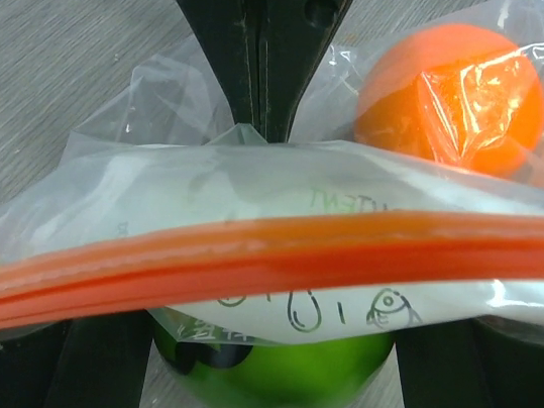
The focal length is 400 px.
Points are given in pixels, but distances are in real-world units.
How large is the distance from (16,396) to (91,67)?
196 millimetres

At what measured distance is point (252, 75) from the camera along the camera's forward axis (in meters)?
0.115

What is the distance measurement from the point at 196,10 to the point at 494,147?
0.381ft

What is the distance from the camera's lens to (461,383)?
83 mm

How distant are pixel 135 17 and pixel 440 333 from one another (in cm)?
23.2

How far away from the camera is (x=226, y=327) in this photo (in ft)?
0.270

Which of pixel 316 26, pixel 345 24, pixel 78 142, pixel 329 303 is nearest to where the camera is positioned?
pixel 329 303

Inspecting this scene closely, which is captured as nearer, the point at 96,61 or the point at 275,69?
the point at 275,69

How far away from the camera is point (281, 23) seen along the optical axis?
97mm

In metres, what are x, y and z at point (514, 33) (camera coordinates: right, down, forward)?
(0.153, -0.108, 0.248)

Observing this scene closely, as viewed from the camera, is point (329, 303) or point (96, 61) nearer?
point (329, 303)

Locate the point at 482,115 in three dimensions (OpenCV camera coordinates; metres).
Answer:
(0.079, -0.033, 0.146)

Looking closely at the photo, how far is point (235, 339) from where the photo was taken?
0.296 feet

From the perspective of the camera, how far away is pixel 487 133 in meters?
0.146

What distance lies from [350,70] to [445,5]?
3.47 inches

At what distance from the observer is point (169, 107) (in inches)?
8.37

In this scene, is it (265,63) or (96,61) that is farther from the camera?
(96,61)

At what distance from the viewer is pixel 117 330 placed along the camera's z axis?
104 millimetres

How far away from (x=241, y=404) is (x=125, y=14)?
0.224 meters

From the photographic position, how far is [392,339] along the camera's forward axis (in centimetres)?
11.5

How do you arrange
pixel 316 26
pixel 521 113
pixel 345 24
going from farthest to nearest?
pixel 345 24, pixel 521 113, pixel 316 26

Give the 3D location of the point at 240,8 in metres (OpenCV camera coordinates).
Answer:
(-0.007, -0.047, 0.095)

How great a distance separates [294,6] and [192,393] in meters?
0.106
